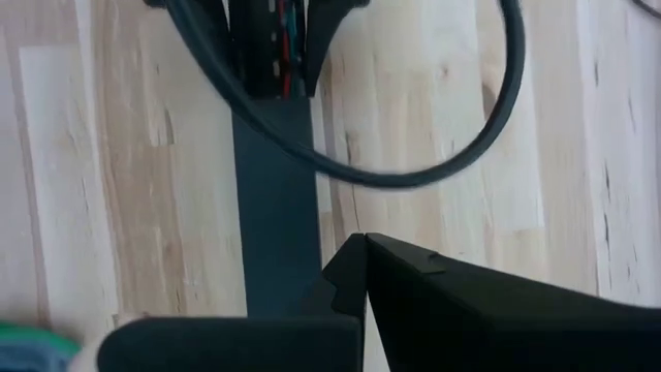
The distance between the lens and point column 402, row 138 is twenty-eight centimetres.
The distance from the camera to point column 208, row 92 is twenty-seven centimetres.
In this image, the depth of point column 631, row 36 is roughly twenty-nine centimetres.
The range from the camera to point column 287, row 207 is twenty-two centimetres.
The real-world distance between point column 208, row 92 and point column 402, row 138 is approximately sixteen centimetres.
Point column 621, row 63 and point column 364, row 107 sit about twenty-three centimetres from each other.
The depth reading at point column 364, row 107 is twenty-eight centimetres.
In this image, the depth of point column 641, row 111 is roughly twenty-nine centimetres.
